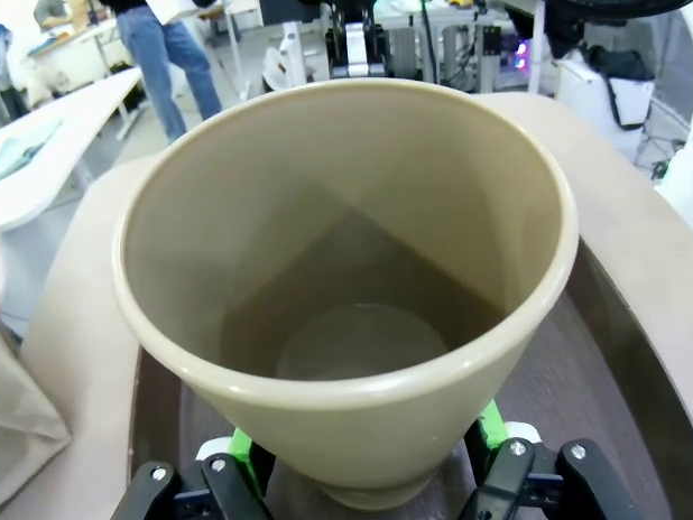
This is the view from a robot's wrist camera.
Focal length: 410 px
### From this vantage point, how far off is the brown tumbler at (343,272)? In inches, please. Leave out the unit.
6.0

### Is the point at (297,428) or is the point at (388,18) the farther one from the camera?
point at (388,18)

### Find the distance between the point at (114,66) and the camera. In inches, please. Leave out the unit.
110.7

### Checking: how far is the point at (343,136) from my camera right now? In inches, please. Leave out the unit.
4.7

